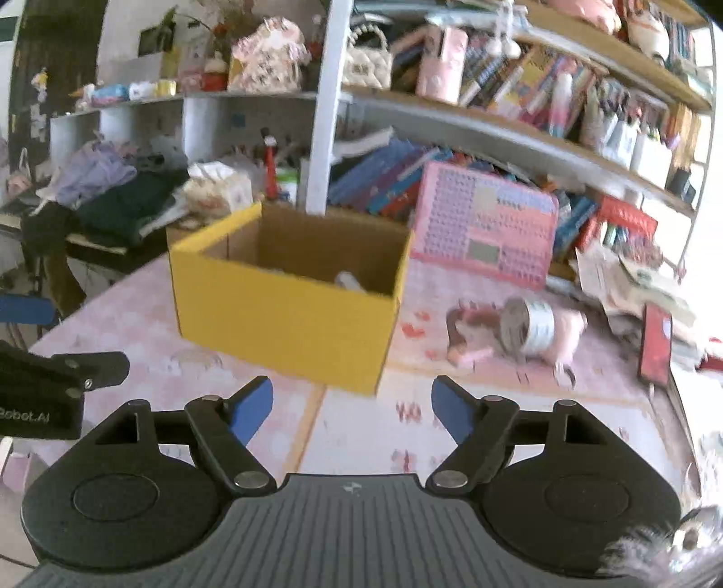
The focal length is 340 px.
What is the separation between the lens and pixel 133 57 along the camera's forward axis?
0.83 metres

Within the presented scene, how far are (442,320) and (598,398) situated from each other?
27.0cm

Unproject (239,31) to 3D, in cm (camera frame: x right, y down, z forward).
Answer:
(-29.2, -70.7, 64.0)

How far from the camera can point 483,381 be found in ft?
1.26

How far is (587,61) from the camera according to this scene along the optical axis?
46.1 cm

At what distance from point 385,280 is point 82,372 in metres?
0.42

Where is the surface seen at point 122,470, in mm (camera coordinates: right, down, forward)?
(-46, 34, 50)

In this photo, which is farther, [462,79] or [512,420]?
[462,79]

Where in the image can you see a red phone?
(655, 345)

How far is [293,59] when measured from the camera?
1.851 feet

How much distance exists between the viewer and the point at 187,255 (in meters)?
0.31

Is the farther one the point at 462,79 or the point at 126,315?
the point at 462,79

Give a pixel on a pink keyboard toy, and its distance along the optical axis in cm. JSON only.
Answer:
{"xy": [485, 231], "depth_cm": 65.5}

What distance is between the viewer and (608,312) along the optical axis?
0.48m

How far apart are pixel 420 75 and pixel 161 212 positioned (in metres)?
0.58

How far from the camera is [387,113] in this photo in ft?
2.68

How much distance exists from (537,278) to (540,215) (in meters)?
0.14

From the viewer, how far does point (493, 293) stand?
0.60 meters

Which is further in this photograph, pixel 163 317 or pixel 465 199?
pixel 465 199
